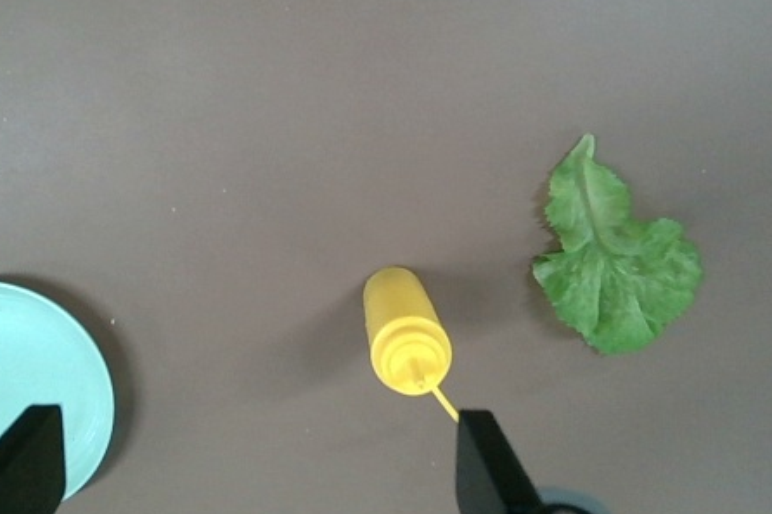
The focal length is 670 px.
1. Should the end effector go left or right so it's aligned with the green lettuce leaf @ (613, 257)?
Right.
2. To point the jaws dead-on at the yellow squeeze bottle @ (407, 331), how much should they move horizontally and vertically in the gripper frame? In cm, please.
Right by 7.0cm and down by 5.5cm.
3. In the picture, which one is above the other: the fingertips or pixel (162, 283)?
Pixel (162, 283).
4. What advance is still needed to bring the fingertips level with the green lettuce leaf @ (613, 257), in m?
0.344m.
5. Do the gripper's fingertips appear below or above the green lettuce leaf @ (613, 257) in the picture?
Below.
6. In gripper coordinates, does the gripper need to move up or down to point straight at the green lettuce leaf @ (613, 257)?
Down.
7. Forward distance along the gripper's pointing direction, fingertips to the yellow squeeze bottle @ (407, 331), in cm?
22.4cm.
